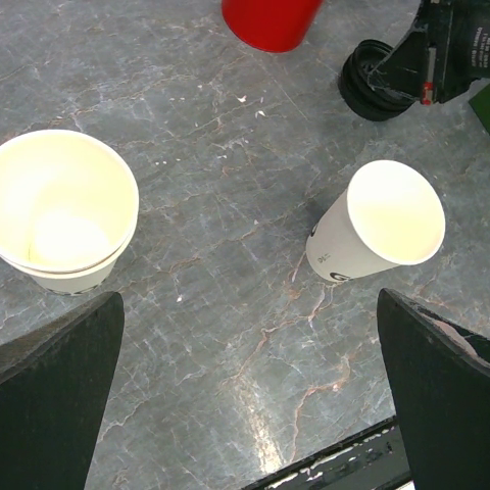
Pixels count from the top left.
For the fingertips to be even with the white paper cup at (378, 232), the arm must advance 15.9cm.
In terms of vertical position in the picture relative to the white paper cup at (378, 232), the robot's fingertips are further down.
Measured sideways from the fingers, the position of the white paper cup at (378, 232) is 10.5cm to the right.
